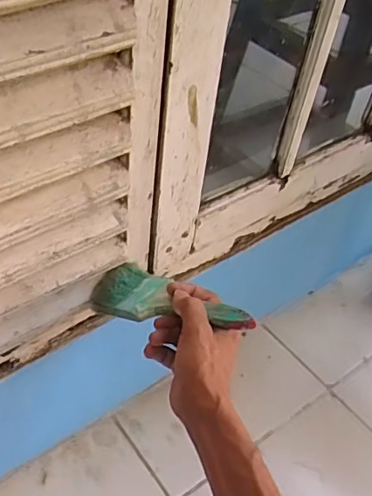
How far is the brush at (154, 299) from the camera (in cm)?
53.2
